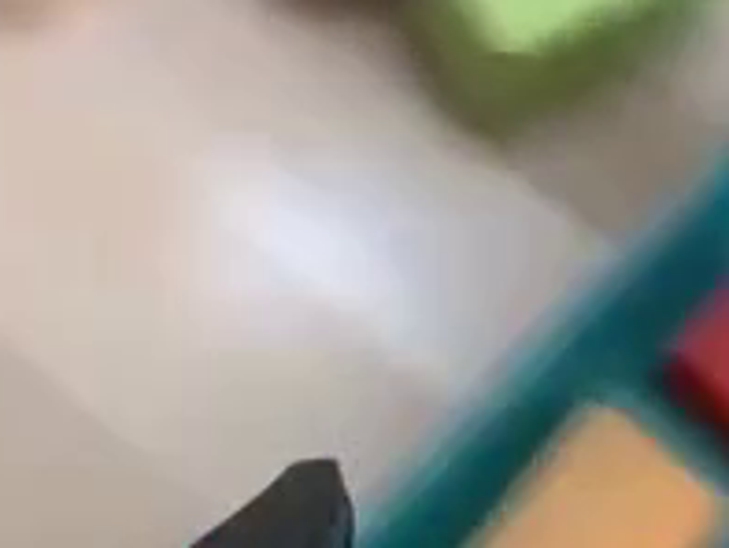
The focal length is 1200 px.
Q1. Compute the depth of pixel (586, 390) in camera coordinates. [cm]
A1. I'd estimate 21 cm.

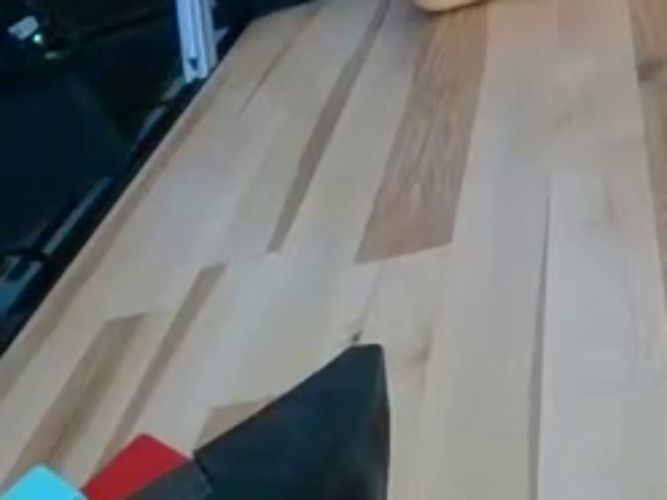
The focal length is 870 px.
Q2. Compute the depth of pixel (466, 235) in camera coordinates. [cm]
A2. I'd estimate 37 cm.

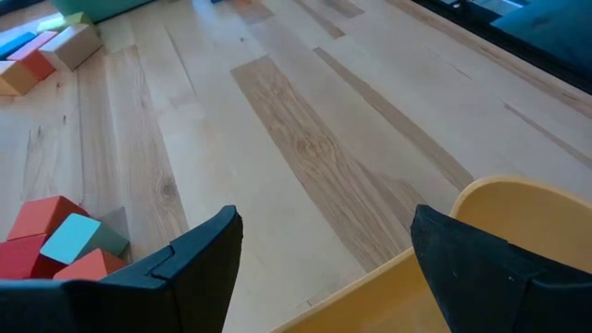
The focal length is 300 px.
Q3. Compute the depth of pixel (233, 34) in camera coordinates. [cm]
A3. I'd estimate 38 cm.

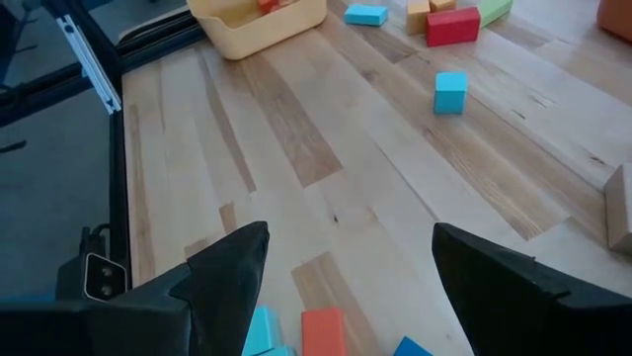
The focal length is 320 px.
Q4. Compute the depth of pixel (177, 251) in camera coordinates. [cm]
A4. I'd estimate 31 cm.

